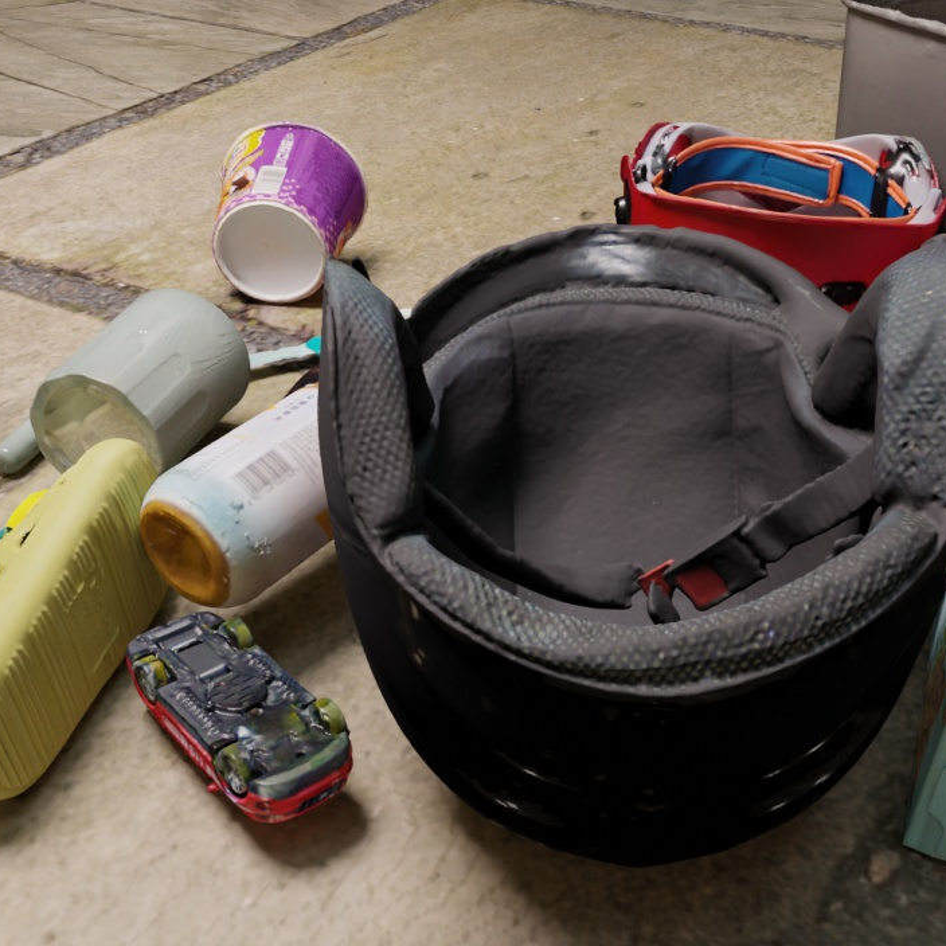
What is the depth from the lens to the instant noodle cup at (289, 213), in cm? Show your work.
Edge pixels: (289, 122), (289, 304)
True span across the line of sight ≈ 13.1 cm
Apparent span = 304 − 122 = 182 px
Focal length ≈ 1230 px
Distance = focal length × true span ÷ apparent span = 1230 × 13.1 ÷ 182 = 88.5 cm
